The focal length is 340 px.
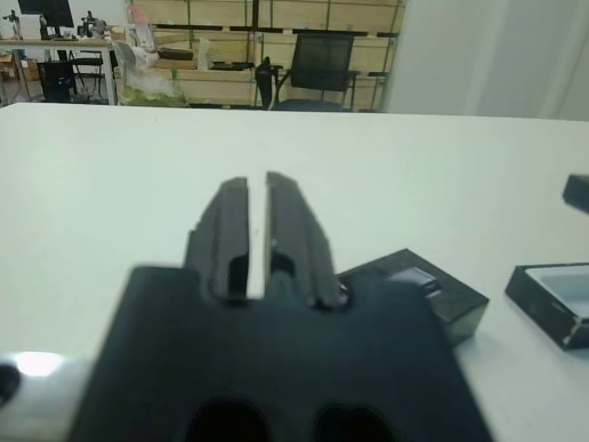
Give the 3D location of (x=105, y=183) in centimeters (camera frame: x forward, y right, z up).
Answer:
(33.7, -20.0, 4.0)

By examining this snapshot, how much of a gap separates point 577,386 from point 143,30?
261.3 centimetres

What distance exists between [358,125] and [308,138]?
0.147 m

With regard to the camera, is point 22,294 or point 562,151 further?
point 562,151

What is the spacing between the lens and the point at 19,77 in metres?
2.918

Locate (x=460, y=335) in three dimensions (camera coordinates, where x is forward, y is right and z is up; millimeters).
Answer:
(188, 85, -59)

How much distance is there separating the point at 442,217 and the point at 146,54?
7.731ft

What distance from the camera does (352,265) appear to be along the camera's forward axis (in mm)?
247

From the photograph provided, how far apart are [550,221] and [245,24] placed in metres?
2.521

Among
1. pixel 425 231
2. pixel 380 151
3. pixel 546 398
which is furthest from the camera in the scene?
pixel 380 151

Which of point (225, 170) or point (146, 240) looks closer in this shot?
point (146, 240)

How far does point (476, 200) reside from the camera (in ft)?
1.225

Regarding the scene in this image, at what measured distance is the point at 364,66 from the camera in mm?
2680

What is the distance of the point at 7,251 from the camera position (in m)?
0.220

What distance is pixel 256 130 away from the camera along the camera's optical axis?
1.837 feet

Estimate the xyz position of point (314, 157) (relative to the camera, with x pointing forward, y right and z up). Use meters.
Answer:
(0.462, 0.027, 0.087)

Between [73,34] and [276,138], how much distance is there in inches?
121.96

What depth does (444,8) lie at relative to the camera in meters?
2.523

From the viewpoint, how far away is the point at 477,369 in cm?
18.1

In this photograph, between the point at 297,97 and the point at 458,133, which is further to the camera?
the point at 297,97

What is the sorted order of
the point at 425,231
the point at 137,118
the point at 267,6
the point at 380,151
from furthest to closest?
1. the point at 267,6
2. the point at 137,118
3. the point at 380,151
4. the point at 425,231

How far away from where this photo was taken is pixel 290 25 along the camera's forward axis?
2423mm

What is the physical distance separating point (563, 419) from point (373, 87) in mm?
2906
